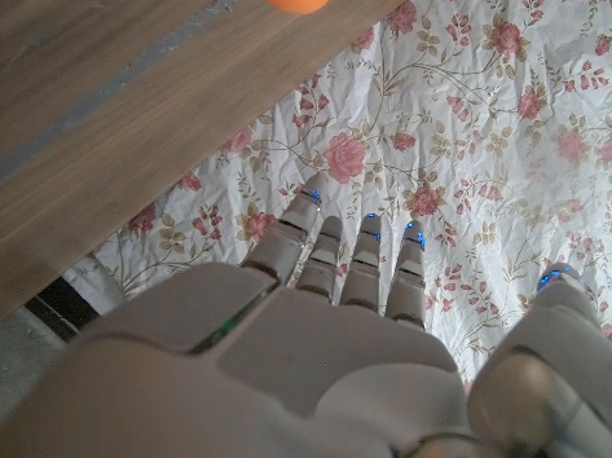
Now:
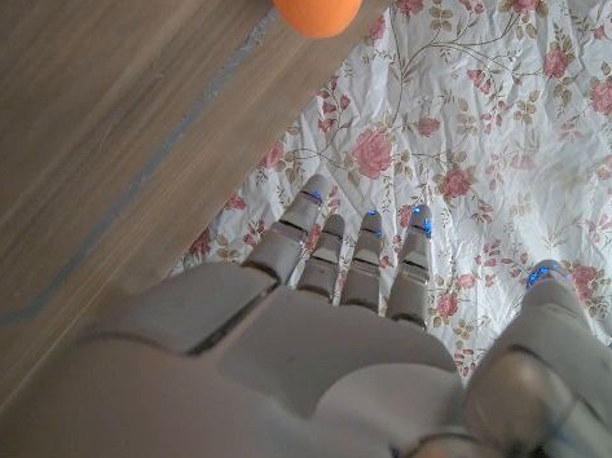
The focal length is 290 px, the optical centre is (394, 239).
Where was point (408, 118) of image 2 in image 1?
[385, 130]
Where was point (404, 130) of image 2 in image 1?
[379, 140]
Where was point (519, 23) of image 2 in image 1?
[499, 63]
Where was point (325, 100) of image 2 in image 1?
[303, 96]
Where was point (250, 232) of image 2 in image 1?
[201, 216]
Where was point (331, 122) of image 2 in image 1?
[307, 119]
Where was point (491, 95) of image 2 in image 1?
[467, 123]
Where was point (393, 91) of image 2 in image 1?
[374, 101]
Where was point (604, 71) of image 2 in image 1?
[572, 122]
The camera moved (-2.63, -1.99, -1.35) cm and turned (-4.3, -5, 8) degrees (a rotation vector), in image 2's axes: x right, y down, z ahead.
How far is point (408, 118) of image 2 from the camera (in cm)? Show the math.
In image 1: (385, 130)
Lens distortion: small, but non-square pixels can throw off triangulation
Estimated depth ≈ 55.4 cm
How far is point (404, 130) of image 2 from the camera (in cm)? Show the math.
In image 1: (379, 140)
Lens distortion: small, but non-square pixels can throw off triangulation
Estimated depth ≈ 55.8 cm
